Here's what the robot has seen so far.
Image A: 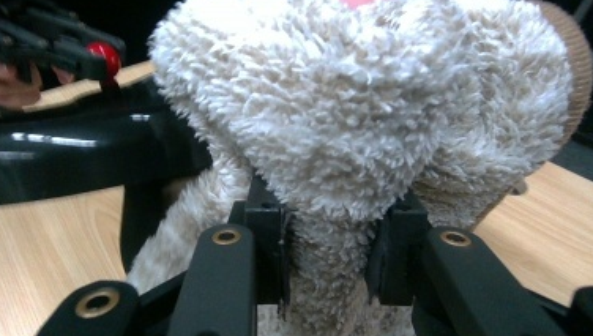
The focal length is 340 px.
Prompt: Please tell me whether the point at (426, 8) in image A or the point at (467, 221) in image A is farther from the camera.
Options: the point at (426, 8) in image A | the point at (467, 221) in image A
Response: the point at (467, 221) in image A

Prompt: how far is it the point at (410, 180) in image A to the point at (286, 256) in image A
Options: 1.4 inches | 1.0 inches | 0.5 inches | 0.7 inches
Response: 1.4 inches

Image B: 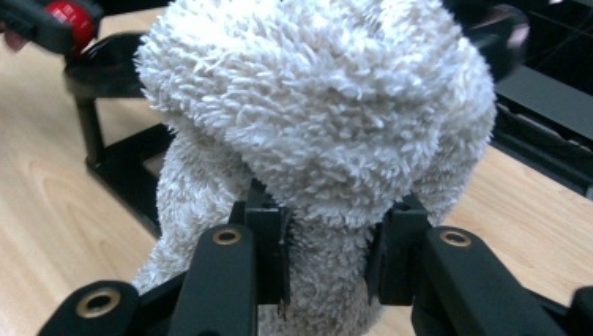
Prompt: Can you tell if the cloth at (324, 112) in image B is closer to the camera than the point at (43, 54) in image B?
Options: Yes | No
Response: Yes

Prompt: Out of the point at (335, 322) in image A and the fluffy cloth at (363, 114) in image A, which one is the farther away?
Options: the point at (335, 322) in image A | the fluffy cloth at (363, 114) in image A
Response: the point at (335, 322) in image A

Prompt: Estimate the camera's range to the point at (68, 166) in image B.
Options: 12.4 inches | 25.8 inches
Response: 12.4 inches

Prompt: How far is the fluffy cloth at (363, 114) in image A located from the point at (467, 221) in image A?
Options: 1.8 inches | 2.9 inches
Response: 2.9 inches

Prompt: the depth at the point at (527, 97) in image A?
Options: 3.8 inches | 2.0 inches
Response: 3.8 inches

